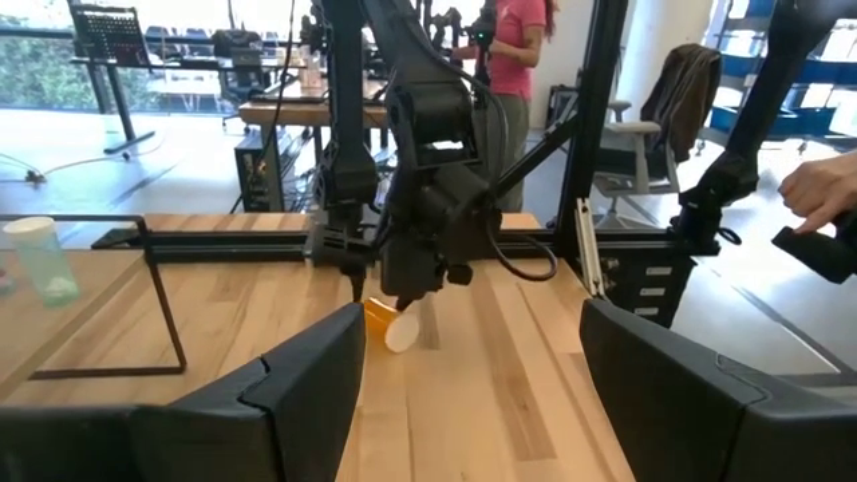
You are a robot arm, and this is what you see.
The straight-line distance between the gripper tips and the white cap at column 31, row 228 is 34 cm.
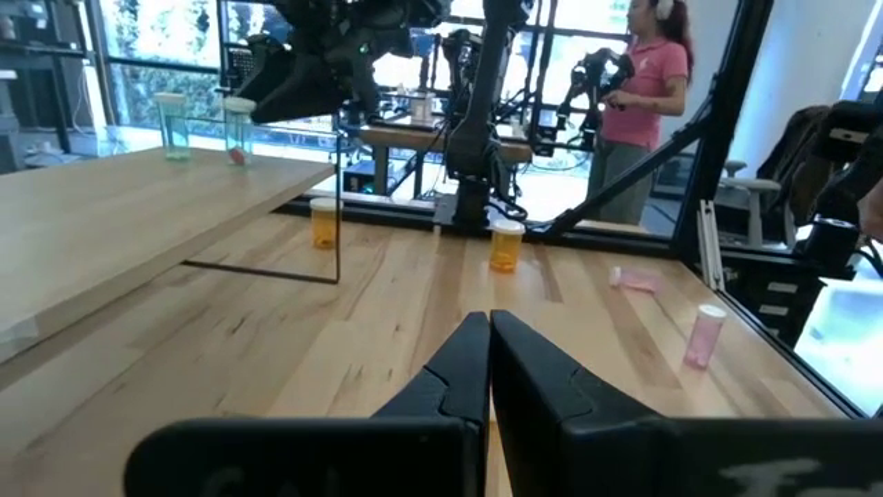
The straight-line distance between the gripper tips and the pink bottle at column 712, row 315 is 41 cm.
